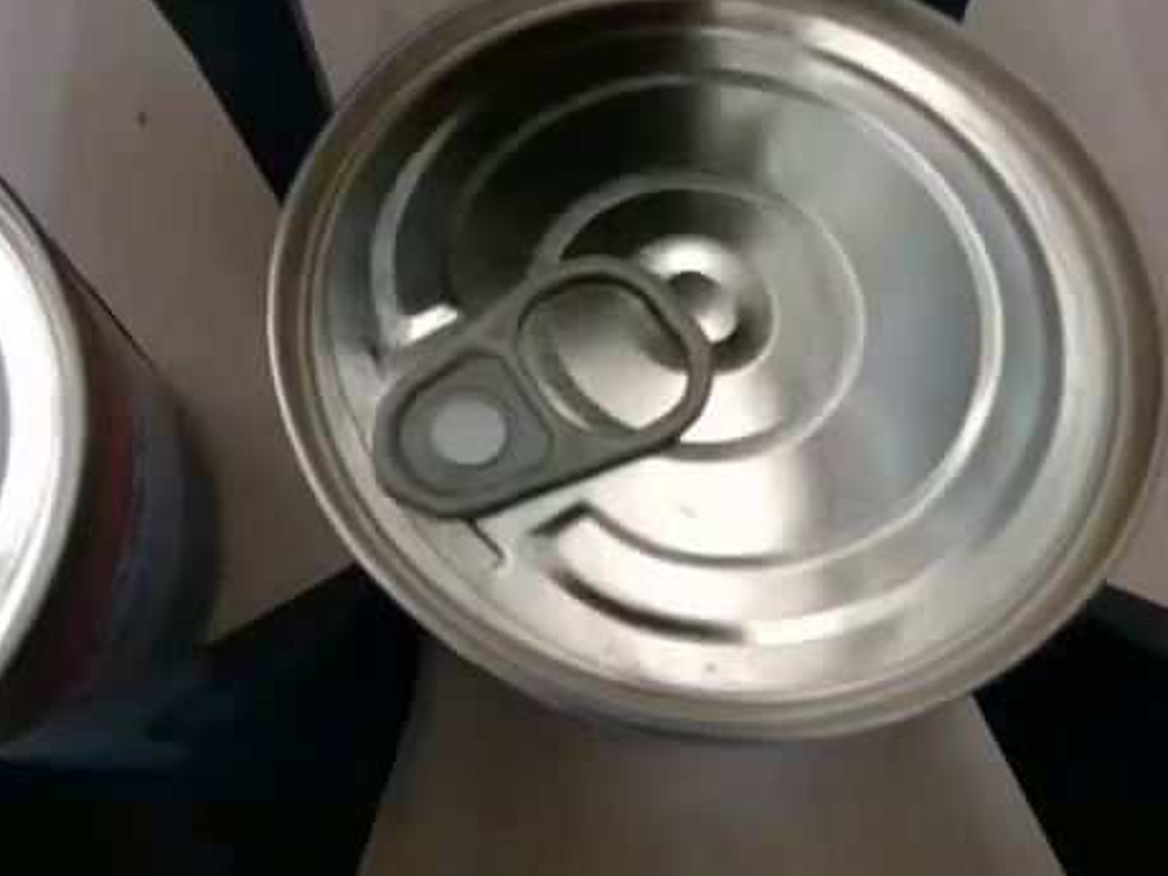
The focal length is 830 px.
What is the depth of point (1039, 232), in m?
0.081
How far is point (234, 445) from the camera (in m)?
0.123
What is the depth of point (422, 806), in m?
0.109
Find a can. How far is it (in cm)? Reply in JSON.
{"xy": [783, 575], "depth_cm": 7.7}
